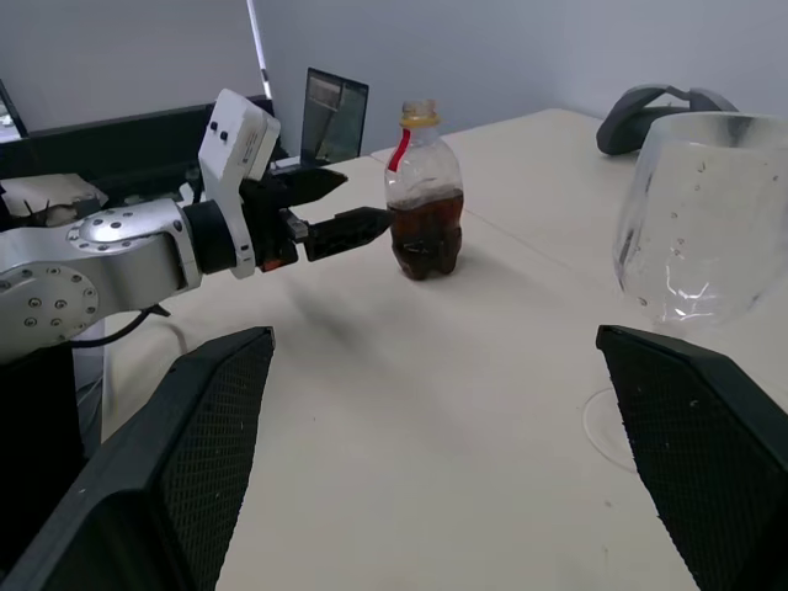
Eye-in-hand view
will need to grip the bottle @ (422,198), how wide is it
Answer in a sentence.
The estimated width of the bottle @ (422,198) is 6.4 cm.
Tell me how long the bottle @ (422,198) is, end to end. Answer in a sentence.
Judging from the image, the bottle @ (422,198) is about 14.2 cm long.
